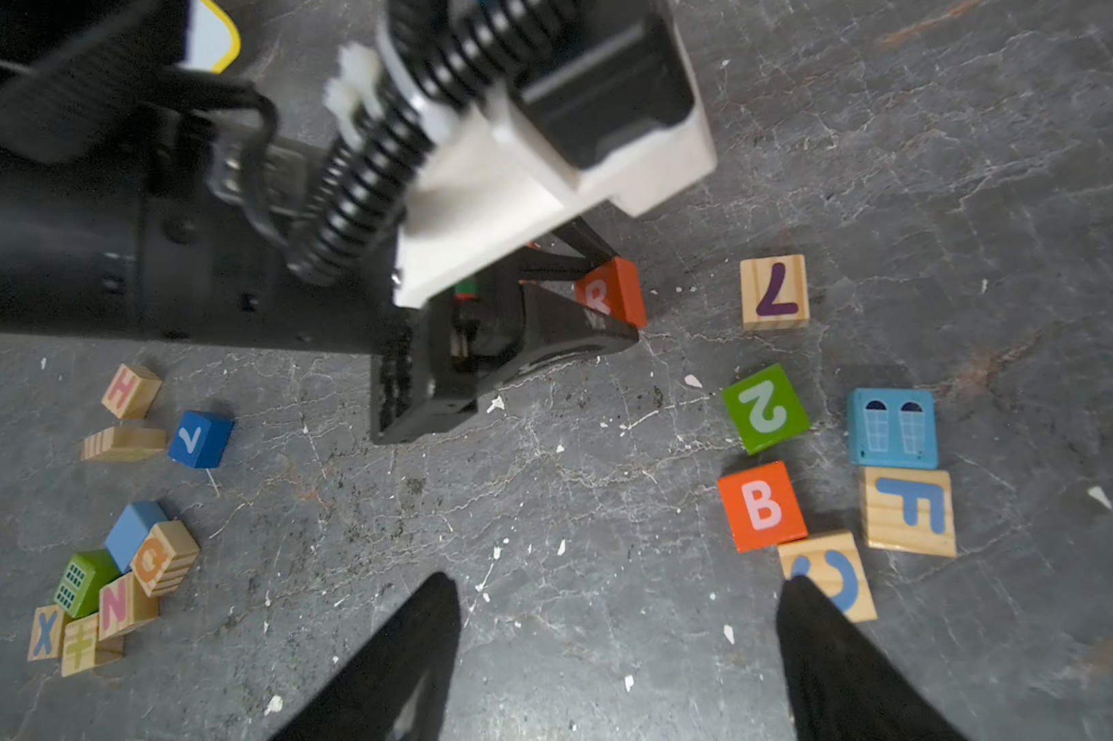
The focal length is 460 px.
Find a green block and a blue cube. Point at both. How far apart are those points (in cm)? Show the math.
Green block: at (764, 405), depth ≈ 20.4 cm
Blue cube: at (890, 416), depth ≈ 18.6 cm
Offset in the image plane ≈ 4.6 cm
Depth offset = 20.4 − 18.6 = 1.8 cm
Straight-line distance = √(offset in the image plane² + depth offset²) = √(4.6² + 1.8²) = 4.9 cm
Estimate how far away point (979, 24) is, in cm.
23.2
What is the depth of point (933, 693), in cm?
17.6
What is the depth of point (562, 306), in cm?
16.0
